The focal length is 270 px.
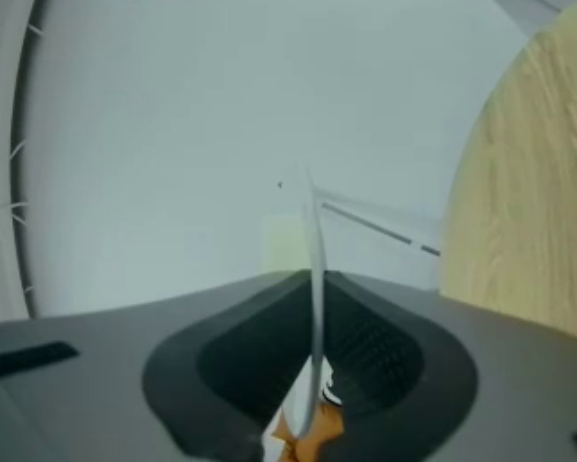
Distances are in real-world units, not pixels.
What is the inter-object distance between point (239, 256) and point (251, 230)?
0.476 feet

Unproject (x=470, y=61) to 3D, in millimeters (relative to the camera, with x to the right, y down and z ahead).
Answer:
(603, -528, 657)

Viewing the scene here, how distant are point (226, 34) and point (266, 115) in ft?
1.088

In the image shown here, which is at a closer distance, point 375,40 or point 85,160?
point 375,40

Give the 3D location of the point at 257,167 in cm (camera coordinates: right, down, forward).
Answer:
(-11.8, -22.7, 98.4)

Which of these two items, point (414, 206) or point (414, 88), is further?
point (414, 206)

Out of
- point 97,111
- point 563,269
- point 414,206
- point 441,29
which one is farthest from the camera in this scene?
point 97,111

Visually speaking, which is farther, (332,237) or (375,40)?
(332,237)

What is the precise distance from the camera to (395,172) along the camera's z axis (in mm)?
884

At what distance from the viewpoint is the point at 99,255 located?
1412mm

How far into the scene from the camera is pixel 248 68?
83.3cm

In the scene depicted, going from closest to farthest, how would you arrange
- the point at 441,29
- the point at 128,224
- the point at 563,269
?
the point at 563,269
the point at 441,29
the point at 128,224

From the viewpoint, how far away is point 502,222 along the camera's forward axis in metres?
0.364

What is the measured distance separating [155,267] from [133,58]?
0.950 metres

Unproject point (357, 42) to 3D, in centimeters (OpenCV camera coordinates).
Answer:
(21.6, -60.1, 71.6)

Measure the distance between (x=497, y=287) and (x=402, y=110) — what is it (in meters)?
0.655

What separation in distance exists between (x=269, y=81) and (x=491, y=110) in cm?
69.9

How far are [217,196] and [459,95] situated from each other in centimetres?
96.6

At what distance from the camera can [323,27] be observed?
71.8cm

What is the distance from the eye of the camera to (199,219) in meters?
1.140

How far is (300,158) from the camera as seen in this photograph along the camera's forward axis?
3.065 feet

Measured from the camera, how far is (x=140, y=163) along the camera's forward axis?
43.31 inches

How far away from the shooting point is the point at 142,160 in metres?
1.090
